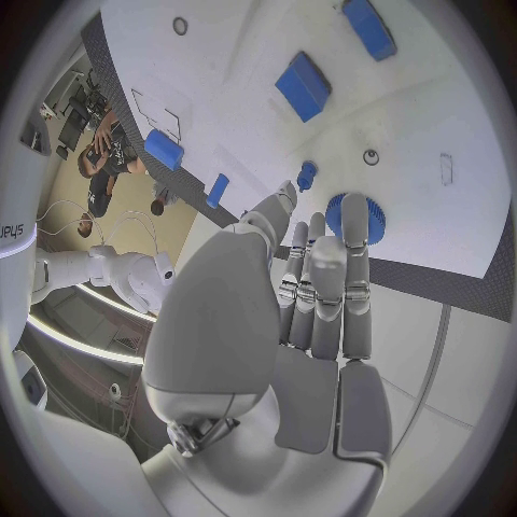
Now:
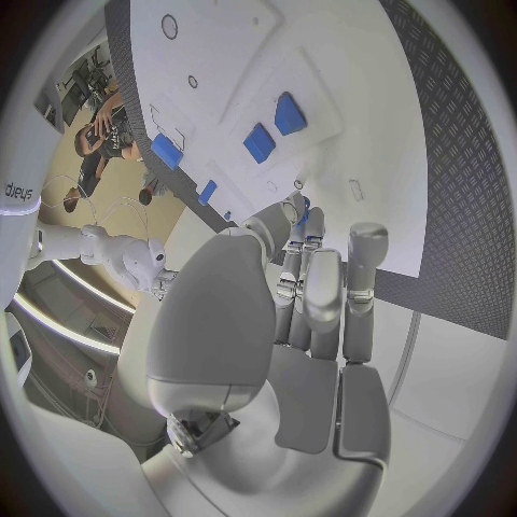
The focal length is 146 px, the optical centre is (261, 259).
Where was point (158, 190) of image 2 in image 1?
[170, 198]
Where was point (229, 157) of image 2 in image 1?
[245, 133]
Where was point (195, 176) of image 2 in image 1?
[201, 173]
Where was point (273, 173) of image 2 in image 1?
[314, 146]
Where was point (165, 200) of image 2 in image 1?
[177, 209]
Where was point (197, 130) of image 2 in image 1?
[195, 106]
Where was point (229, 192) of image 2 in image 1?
[246, 185]
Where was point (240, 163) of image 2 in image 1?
[262, 138]
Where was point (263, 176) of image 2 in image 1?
[297, 152]
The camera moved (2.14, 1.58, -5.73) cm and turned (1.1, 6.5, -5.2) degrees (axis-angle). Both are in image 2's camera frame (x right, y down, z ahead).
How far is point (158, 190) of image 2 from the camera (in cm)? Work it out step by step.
In image 1: (170, 198)
Lens distortion: too large to triangulate
Depth by eye ≈ 224.1 cm
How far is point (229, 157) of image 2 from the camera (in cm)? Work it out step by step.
In image 1: (245, 133)
Lens distortion: too large to triangulate
Depth by eye ≈ 16.8 cm
